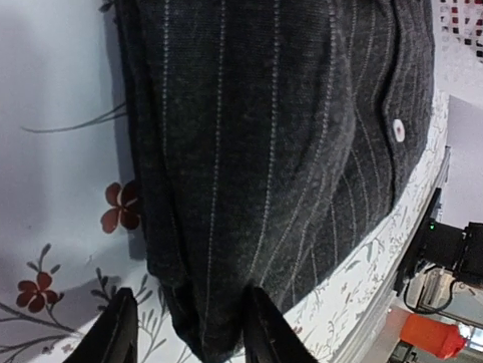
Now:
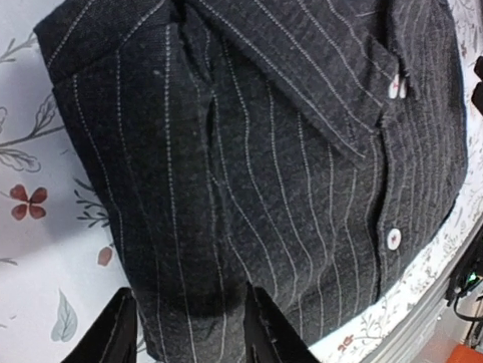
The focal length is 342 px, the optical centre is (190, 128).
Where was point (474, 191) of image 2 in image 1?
[418, 184]
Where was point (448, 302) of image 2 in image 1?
[397, 292]
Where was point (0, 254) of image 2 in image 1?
out of view
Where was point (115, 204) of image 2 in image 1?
on the gripper
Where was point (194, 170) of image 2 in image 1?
moved
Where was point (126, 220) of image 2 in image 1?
on the gripper
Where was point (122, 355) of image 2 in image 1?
on the gripper
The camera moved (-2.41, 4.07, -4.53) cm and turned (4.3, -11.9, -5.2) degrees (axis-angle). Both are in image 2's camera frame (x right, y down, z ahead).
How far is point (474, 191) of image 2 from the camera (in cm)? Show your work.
Same point in image 1: (418, 184)
Lens distortion: too large to triangulate
Estimated depth ~ 32.4 cm
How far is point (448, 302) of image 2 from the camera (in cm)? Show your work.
Same point in image 1: (397, 292)
Lens distortion: too large to triangulate
Estimated depth ~ 34.4 cm
